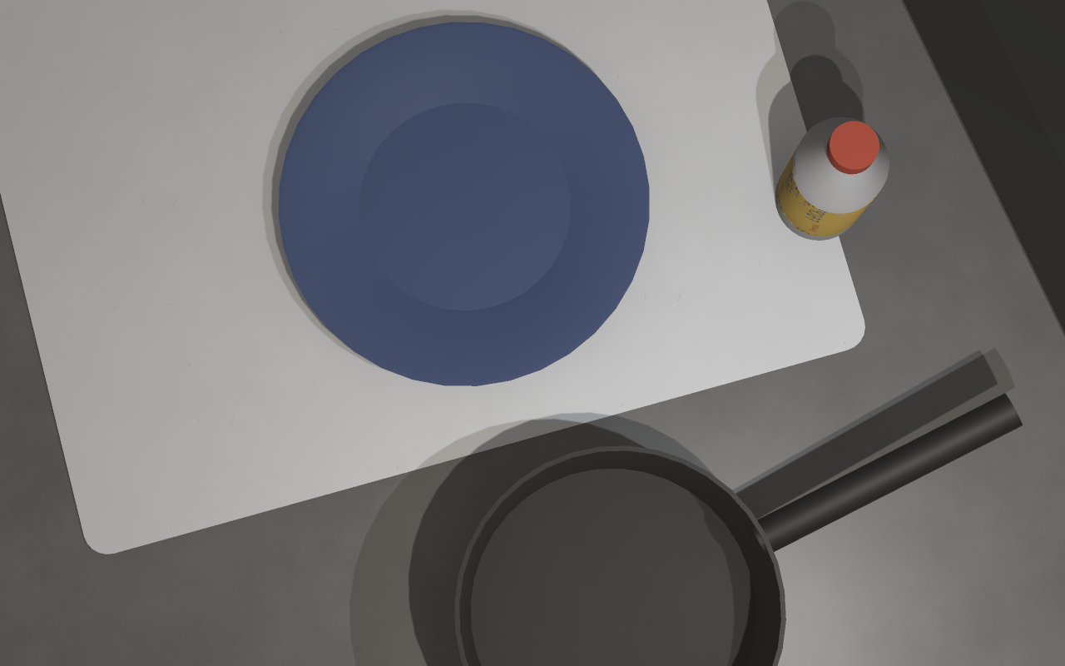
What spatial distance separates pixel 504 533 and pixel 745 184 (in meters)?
0.29

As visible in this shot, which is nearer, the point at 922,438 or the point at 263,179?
the point at 922,438

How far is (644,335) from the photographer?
4.287ft

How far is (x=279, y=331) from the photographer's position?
1.31 metres

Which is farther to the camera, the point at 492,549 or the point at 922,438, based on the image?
the point at 492,549

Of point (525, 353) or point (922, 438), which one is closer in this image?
point (922, 438)

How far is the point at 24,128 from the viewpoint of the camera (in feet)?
4.36

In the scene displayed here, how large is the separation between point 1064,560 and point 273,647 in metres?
0.53

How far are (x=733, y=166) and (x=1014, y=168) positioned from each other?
0.92 meters

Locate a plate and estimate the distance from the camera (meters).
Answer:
(463, 204), 1.315 meters

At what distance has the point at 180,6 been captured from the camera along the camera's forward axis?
4.395ft

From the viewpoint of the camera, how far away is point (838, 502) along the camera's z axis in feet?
3.84

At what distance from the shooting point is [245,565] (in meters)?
1.29

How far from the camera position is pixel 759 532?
117.5 cm

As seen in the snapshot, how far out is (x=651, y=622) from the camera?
1.28 metres

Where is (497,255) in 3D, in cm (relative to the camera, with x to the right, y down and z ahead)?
(-2.3, -5.3, 131.0)

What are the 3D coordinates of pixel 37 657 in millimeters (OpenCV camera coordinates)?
(-326, 214, 1279)

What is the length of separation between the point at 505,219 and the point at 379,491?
0.662ft
